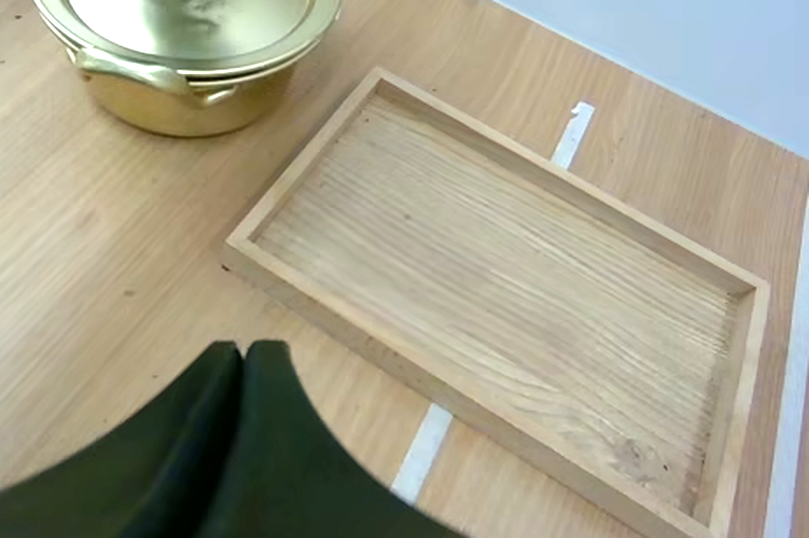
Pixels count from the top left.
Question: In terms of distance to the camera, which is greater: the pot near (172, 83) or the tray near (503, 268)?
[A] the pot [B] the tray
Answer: B

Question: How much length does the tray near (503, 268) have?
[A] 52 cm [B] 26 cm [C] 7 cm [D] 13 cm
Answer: B

